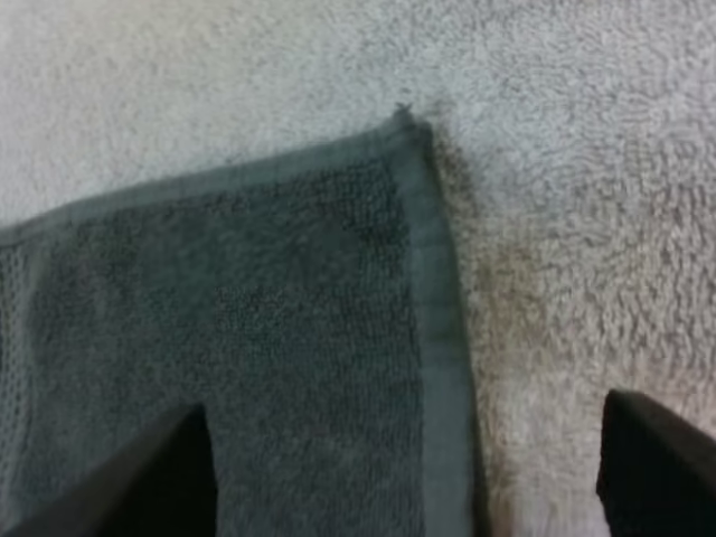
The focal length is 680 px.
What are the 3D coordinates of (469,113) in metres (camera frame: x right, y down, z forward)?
(0.026, -0.041, 0.170)

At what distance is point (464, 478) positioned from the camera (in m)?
0.173

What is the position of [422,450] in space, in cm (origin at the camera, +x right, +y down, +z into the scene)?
(1.5, 4.6, 18.1)

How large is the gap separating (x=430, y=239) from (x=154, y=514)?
10.8 cm

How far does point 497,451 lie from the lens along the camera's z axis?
6.72 inches

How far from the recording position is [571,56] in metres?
0.154

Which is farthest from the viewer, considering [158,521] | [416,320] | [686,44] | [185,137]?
[185,137]

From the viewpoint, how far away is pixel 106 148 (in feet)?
0.871

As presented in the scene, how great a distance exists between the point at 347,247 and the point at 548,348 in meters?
0.061

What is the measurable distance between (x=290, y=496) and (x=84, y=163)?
6.28 inches

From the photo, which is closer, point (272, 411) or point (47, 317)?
point (272, 411)

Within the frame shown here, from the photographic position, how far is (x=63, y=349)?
279mm

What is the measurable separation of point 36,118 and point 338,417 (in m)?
0.200

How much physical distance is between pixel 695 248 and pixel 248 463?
14.5 cm

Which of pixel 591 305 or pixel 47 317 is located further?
pixel 47 317

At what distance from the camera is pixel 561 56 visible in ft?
0.510

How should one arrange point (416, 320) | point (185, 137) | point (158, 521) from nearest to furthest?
point (158, 521)
point (416, 320)
point (185, 137)

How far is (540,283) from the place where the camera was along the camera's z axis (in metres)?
0.161

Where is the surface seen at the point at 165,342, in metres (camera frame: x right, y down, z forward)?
(-0.070, 0.022, 0.239)

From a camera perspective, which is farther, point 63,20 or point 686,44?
point 63,20

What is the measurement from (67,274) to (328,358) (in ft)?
0.434

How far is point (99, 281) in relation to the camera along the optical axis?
10.22 inches

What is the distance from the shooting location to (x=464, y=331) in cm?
17.3
